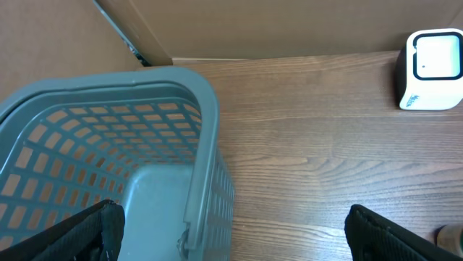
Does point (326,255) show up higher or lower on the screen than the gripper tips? Lower
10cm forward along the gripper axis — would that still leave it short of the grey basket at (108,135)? Yes
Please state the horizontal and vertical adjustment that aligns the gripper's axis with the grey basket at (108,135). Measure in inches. left by 7.9; down by 4.0
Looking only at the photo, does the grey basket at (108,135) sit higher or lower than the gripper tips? Higher
